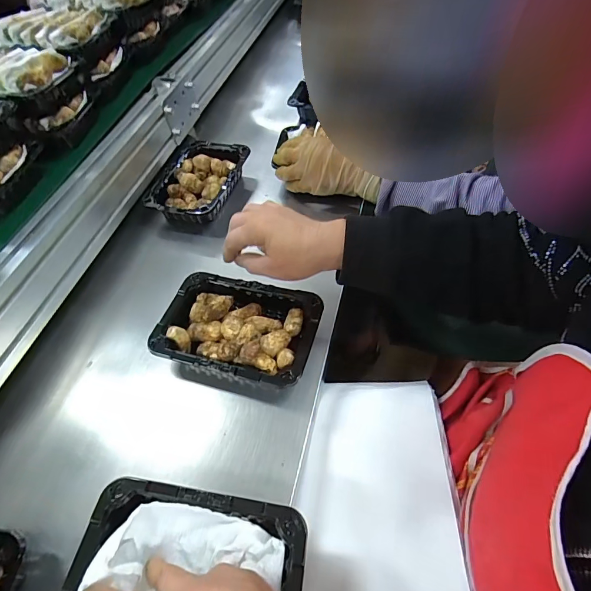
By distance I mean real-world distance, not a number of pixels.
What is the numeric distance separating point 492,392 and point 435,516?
0.143 metres

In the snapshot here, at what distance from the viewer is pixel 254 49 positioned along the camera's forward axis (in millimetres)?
1022

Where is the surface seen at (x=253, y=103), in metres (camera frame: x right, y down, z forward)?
(-0.111, -0.508, 0.980)

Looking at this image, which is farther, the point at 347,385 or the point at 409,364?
the point at 409,364

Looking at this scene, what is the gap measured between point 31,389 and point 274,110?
867 mm

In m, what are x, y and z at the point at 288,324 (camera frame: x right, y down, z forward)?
(-0.009, 0.036, 0.457)

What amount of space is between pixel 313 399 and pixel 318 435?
0.052 metres

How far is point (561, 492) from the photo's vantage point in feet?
0.561

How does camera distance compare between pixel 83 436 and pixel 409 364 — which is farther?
pixel 409 364

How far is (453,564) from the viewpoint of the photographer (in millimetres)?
332

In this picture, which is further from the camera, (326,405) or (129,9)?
(129,9)

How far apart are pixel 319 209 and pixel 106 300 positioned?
1.177 feet

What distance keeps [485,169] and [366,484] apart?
0.495 m

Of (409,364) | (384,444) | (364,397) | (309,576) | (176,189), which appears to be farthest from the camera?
(409,364)

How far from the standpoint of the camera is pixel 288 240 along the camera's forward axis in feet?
1.208

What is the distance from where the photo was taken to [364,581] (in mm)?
344

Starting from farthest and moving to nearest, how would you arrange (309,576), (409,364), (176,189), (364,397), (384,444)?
(409,364), (176,189), (364,397), (384,444), (309,576)

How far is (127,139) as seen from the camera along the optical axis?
0.597 metres

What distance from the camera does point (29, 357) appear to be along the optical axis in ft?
1.591

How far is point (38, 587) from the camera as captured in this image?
340 millimetres

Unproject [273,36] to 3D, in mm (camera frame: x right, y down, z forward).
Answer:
(-64, -747, 1071)

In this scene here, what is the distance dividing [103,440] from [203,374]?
0.584 ft

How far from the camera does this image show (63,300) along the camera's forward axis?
519mm
